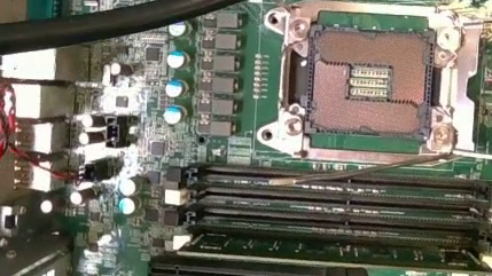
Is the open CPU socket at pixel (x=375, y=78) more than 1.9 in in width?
yes
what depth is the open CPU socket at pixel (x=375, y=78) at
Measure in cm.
21.7 cm
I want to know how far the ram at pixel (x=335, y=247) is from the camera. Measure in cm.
20.9 cm
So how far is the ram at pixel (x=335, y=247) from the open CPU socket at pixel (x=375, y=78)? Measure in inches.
3.2 in
